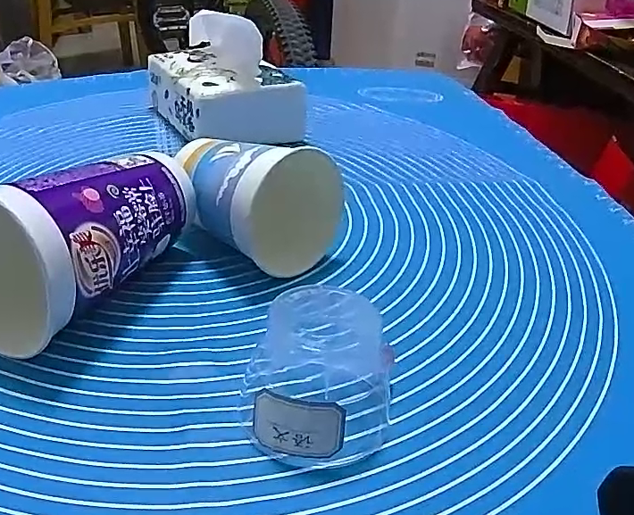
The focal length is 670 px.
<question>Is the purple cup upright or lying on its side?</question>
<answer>Lying on its side</answer>
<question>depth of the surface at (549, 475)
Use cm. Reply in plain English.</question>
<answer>It's roughly 24.5cm from the lens.</answer>
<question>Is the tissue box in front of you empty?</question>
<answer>No</answer>
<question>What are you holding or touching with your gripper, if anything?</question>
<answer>I don't appear to be holding or touching anything in this view.</answer>
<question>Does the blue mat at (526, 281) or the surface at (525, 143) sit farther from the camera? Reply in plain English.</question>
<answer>I'd go with the surface at (525, 143).</answer>
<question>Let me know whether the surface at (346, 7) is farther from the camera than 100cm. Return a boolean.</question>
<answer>true</answer>
